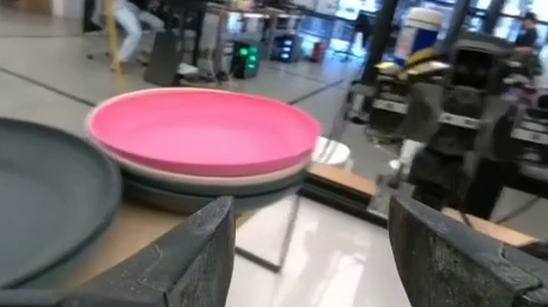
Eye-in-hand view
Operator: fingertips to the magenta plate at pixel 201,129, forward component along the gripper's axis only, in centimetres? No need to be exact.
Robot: 28 centimetres
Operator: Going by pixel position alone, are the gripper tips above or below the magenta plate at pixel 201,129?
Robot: Below
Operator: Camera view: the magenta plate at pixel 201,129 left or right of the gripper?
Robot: Left
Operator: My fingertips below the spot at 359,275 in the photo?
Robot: No
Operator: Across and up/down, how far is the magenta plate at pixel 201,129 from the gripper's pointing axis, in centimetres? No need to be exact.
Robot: 9 centimetres left, 6 centimetres down
